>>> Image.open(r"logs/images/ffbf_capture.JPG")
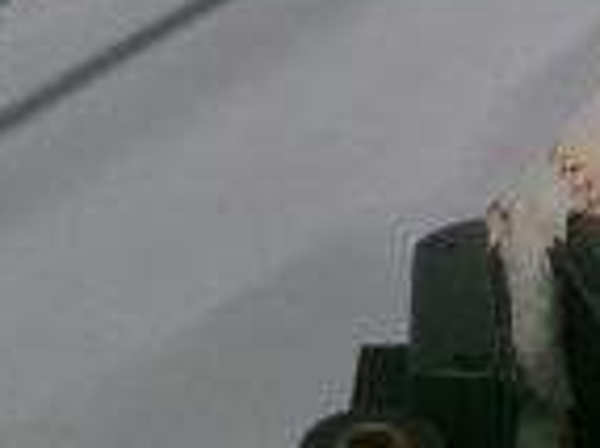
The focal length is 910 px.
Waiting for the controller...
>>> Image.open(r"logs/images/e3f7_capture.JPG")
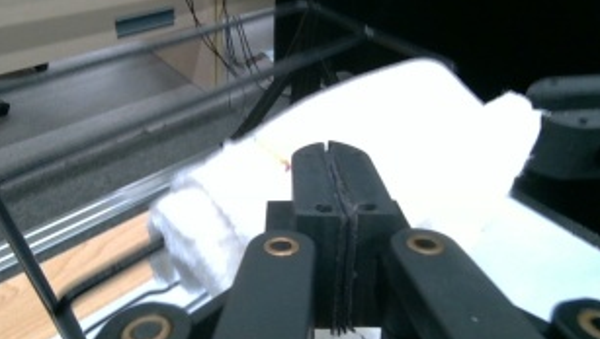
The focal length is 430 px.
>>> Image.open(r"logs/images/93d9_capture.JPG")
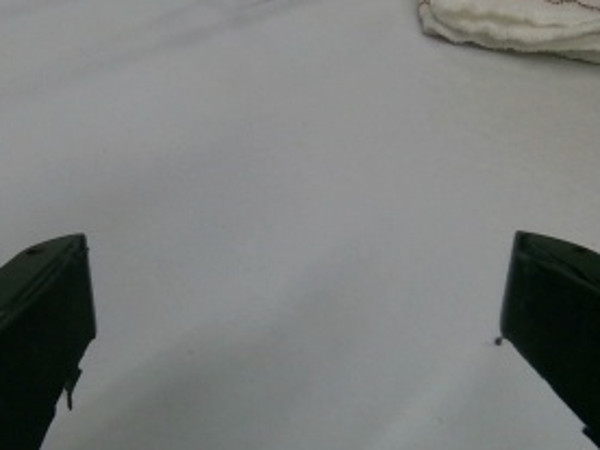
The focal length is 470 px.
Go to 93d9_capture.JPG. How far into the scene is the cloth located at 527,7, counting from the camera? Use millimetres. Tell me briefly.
265mm, roughly.
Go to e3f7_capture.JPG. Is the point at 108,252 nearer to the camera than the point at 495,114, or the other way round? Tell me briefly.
The point at 495,114, it seems.
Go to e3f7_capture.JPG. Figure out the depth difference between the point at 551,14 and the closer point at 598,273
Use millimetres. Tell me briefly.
583mm, approximately.
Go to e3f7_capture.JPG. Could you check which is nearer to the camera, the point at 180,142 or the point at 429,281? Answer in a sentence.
The point at 429,281 is nearer.
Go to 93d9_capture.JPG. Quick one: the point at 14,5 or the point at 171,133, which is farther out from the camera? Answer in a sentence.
The point at 14,5 sits farther back.
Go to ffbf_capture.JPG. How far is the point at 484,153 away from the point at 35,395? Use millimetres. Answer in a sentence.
The distance is about 66mm.
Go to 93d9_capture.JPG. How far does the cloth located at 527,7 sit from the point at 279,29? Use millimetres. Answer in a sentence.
The distance is about 134mm.
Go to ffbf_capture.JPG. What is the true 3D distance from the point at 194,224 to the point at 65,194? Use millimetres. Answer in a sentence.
It comes to 18mm.
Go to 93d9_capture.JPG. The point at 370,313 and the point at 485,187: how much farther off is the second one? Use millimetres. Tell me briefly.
45mm behind.
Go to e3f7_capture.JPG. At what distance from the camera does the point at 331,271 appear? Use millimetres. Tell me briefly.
Maybe 82mm.
